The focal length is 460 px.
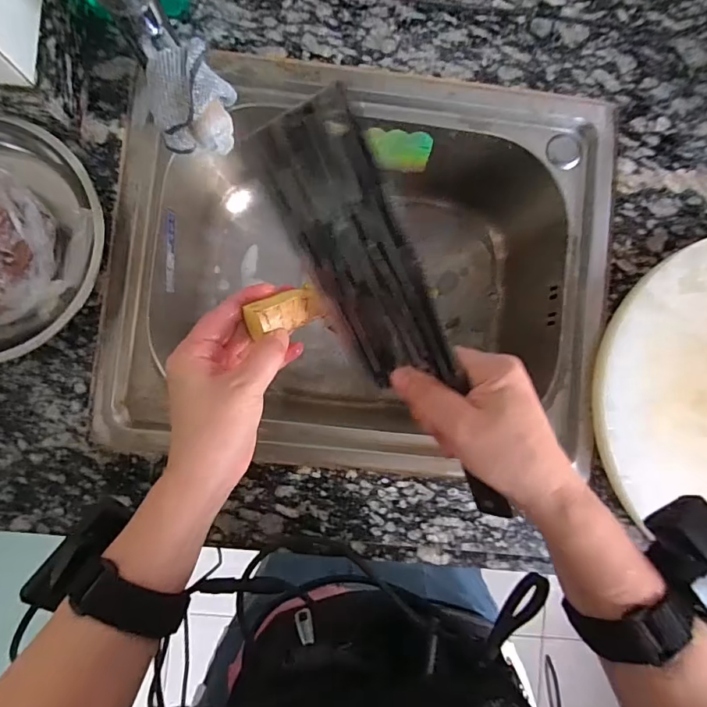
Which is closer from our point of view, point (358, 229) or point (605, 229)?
point (358, 229)

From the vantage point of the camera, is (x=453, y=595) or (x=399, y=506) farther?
(x=453, y=595)

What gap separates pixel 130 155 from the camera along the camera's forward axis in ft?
1.551

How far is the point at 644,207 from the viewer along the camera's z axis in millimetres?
501

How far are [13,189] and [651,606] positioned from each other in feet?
1.855

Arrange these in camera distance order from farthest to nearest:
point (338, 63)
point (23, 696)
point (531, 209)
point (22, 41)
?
point (531, 209) → point (338, 63) → point (22, 41) → point (23, 696)

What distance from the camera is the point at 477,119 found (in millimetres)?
510

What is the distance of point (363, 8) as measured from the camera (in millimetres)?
493

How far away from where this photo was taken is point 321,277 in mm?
287

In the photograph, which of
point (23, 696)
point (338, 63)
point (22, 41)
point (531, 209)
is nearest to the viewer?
point (23, 696)

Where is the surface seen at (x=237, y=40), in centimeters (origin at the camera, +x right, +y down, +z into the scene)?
(-12.2, -32.8, 48.5)

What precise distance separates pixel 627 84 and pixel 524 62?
0.117 meters

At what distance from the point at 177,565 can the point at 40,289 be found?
0.308m

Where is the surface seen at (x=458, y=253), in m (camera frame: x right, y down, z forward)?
(0.151, -0.144, 0.663)

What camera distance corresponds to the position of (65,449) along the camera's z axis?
17.63 inches

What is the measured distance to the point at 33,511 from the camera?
441 mm

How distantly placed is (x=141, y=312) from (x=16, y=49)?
0.800 feet

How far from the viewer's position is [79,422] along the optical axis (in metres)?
0.450

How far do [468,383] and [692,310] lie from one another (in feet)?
1.131

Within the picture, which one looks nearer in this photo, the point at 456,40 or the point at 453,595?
the point at 456,40

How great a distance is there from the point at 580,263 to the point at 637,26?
271 millimetres

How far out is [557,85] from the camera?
1.641 feet

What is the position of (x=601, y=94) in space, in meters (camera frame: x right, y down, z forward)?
(0.270, -0.283, 0.504)
